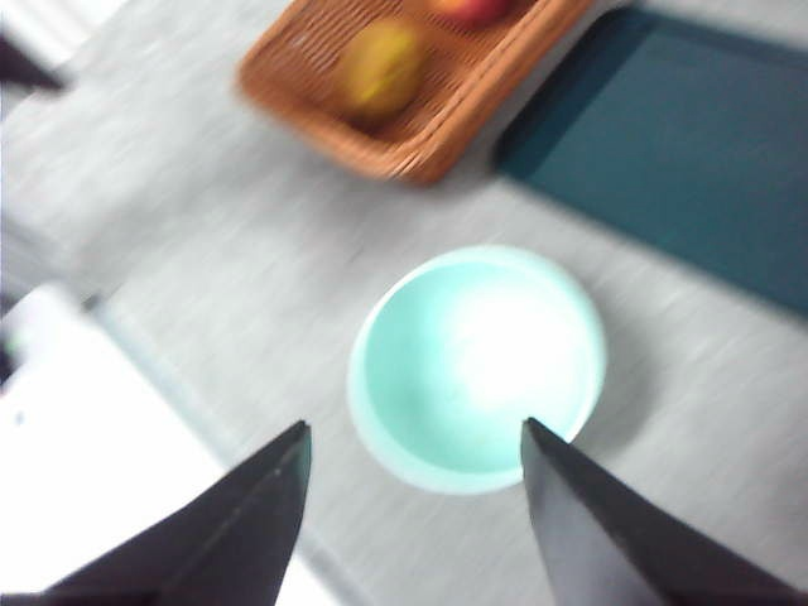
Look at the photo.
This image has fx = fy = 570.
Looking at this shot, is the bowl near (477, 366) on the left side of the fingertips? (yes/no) no
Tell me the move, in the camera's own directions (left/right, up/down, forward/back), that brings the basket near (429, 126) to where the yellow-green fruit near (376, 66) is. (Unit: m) left 0.034 m, then up 0.054 m, then forward 0.047 m
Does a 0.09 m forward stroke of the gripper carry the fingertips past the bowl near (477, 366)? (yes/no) no
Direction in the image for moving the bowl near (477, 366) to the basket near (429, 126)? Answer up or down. up
